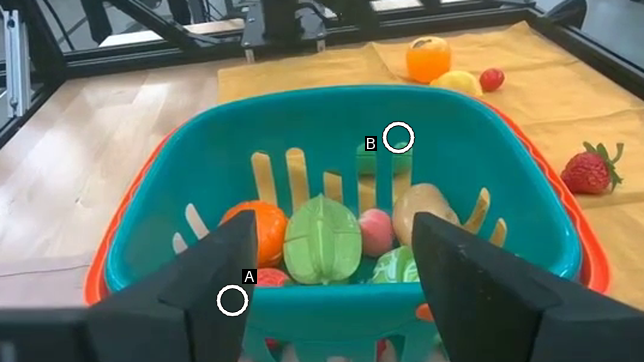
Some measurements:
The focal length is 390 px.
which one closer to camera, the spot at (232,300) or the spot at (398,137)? The spot at (232,300).
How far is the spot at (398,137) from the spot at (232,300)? 224 millimetres.
